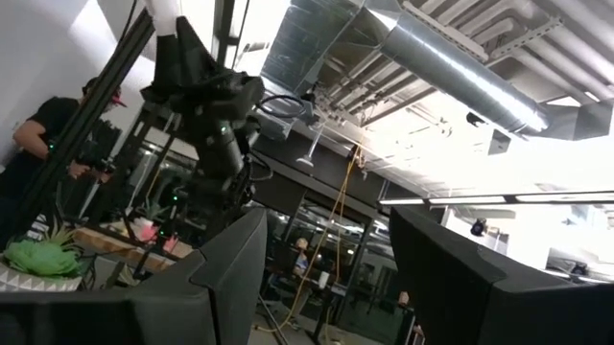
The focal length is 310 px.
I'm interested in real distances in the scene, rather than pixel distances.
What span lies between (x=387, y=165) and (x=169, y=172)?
2.943 m

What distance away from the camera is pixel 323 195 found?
476.0 cm

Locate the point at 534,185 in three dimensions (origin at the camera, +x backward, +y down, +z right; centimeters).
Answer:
(-294.0, 14.7, 217.9)

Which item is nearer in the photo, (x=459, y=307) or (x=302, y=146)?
(x=459, y=307)

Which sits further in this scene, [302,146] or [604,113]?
[302,146]

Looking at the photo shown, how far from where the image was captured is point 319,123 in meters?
4.182

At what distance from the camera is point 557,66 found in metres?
2.138

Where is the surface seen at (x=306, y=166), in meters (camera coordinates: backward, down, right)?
(-4.790, -0.058, 0.007)

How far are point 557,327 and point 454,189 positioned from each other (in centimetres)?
455.8

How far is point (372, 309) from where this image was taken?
14.988 feet

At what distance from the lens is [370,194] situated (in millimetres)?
4973

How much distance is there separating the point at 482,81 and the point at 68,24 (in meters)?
3.852

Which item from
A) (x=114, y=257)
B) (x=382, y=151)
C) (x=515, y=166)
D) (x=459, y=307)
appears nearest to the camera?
(x=459, y=307)

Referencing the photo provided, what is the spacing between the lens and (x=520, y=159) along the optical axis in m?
2.689

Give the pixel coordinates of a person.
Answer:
(43, 144)

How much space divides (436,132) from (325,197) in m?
1.898

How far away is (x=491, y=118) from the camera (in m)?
2.280

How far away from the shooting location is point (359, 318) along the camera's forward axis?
4.487m
